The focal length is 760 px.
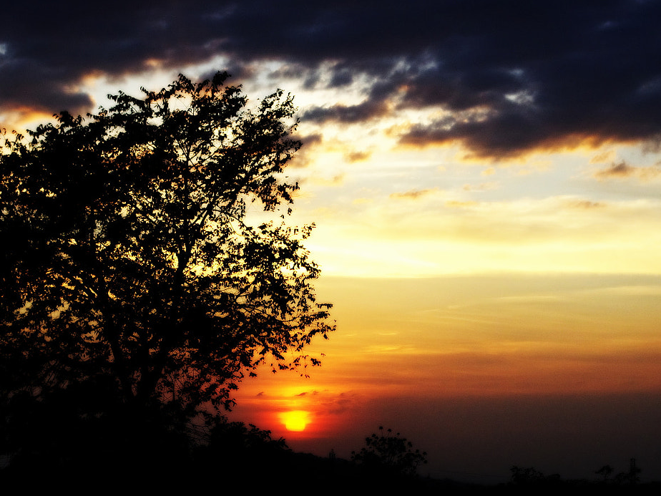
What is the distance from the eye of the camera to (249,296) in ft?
96.6

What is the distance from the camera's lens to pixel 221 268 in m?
29.2

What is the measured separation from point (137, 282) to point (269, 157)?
7145 mm

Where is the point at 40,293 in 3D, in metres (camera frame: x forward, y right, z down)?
(28.09, -10.81, 1.67)

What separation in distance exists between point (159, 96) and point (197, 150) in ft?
8.15

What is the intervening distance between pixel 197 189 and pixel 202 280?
3.51 m

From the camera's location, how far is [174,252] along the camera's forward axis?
29.1 metres

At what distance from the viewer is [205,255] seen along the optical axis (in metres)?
29.1

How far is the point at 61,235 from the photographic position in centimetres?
2840

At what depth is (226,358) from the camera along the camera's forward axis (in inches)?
1159

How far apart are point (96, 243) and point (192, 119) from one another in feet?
19.6

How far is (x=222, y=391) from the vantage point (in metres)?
29.6

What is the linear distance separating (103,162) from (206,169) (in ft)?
12.6

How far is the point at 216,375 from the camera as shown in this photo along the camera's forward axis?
29464 mm

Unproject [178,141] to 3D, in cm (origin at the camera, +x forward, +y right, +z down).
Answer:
(2931, -585, -407)

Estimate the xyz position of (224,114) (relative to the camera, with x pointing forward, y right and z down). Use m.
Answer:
(29.72, -4.14, -5.13)

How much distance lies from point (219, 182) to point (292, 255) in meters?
3.96

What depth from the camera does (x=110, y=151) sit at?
2866 cm
